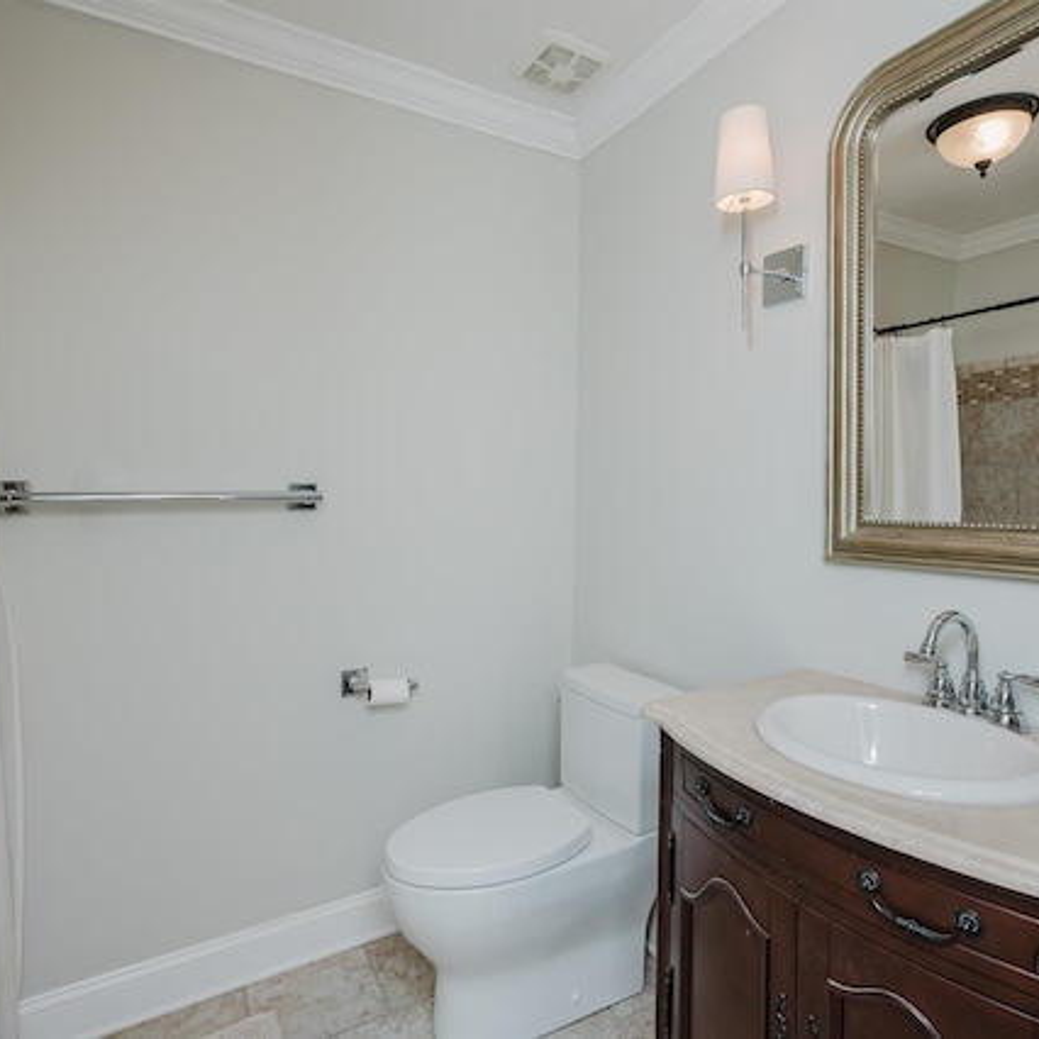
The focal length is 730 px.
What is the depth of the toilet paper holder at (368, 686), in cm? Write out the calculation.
Edges: (340, 675), (414, 693)
Real size ~ 21.4 cm
Size in pixels = sqrt((414 - 340)**2 + (693 - 675)**2) = 76 px
Distance from the camera = focal length * real size / size in pixels = 730 * 21.4 / 76 = 205.6 cm
